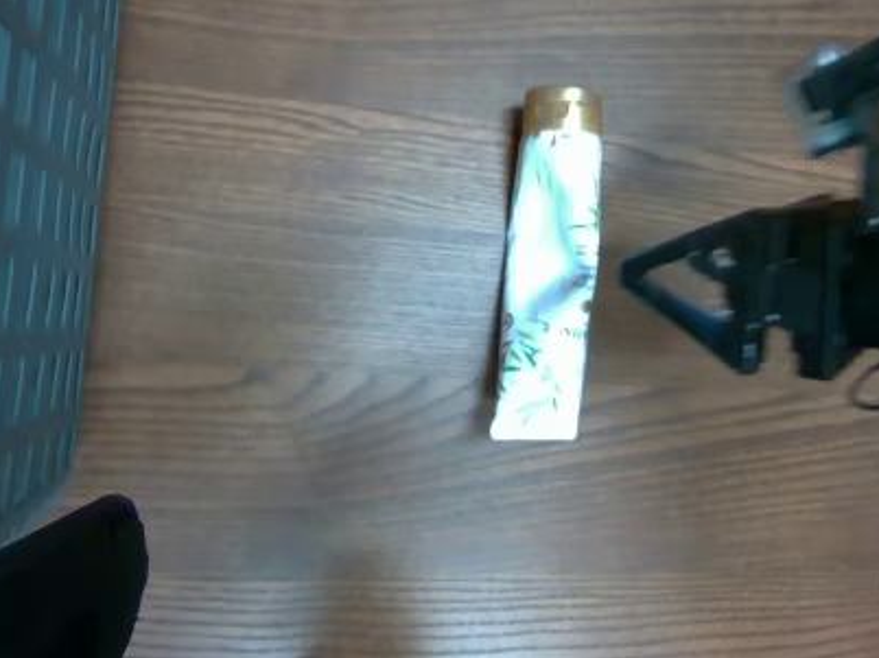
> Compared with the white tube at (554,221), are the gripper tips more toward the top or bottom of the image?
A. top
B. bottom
B.
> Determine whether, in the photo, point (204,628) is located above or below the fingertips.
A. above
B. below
B.
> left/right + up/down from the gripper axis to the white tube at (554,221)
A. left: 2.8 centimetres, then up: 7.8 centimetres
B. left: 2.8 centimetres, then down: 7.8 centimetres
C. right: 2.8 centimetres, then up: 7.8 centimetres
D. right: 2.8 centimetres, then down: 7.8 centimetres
D.
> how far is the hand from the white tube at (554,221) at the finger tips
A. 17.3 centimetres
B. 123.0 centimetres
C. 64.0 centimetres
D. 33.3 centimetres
D.
